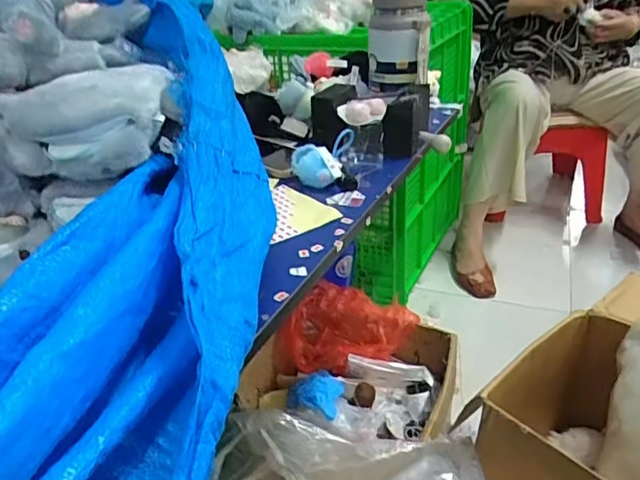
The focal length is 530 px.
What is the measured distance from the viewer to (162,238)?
1.194 ft

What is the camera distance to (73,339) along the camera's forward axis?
25.9 cm

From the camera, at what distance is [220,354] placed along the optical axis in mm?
298

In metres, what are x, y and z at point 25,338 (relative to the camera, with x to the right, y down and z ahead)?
(-0.160, 0.053, 0.288)

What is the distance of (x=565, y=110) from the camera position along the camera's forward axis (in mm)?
1504

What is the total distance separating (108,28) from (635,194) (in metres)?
1.38

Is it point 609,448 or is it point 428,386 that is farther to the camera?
point 428,386

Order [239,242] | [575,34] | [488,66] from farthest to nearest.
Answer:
[488,66] > [575,34] > [239,242]

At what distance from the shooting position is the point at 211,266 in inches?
14.23

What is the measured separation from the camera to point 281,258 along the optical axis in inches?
19.96

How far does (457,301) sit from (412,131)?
721 millimetres

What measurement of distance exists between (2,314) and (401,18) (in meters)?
0.67

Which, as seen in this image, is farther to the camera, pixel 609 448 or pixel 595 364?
pixel 595 364

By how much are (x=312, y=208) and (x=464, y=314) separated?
0.84 metres

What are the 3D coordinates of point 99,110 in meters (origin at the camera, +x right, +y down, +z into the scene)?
(-0.178, -0.105, 0.428)

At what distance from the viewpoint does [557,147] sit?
5.004 ft

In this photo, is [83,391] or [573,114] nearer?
[83,391]

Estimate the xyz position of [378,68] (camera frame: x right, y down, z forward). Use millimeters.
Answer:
(90, -263, 813)

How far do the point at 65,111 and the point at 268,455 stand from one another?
433 millimetres

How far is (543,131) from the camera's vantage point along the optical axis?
143.8 centimetres

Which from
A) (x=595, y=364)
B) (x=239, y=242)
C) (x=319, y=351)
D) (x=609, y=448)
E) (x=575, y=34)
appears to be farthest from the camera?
(x=575, y=34)

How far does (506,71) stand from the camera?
4.722 feet

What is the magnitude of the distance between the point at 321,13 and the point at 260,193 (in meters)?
0.67
